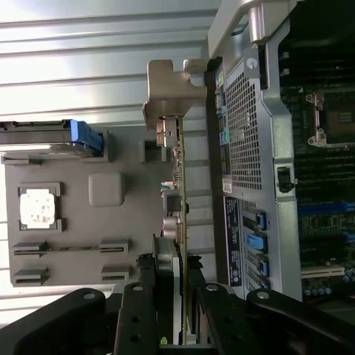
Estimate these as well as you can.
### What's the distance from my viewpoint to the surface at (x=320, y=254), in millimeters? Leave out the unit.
393

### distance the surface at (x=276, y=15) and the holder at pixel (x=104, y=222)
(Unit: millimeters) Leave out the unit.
291

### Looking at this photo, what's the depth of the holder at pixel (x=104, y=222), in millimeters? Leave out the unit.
378

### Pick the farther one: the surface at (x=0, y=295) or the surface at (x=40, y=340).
surface at (x=0, y=295)

